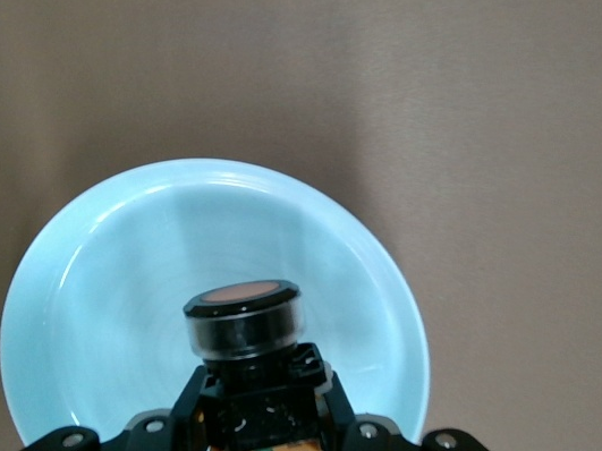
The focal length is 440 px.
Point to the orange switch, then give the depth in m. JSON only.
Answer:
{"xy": [245, 322], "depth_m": 0.124}

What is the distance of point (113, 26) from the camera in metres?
0.182

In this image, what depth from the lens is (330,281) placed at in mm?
188

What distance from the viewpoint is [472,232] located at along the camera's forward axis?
0.188m

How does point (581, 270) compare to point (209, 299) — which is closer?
point (209, 299)

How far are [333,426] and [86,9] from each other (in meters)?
0.185

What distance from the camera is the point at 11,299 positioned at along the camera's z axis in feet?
0.604

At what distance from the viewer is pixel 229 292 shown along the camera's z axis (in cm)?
14.3

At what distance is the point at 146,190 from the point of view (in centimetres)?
18.0

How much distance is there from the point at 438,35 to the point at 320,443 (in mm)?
156

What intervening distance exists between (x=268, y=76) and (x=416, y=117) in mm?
63

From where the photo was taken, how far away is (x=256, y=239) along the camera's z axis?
0.613ft

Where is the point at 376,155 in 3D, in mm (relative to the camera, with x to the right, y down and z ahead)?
(32, -29, 185)

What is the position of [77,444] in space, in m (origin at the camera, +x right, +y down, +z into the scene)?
(-0.055, 0.054, 0.106)

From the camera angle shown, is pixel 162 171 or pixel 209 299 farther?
pixel 162 171

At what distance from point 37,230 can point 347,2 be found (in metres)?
0.166

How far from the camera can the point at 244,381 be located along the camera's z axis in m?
0.126

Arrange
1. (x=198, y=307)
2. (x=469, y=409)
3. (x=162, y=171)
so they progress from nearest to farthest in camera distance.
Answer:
(x=198, y=307)
(x=162, y=171)
(x=469, y=409)
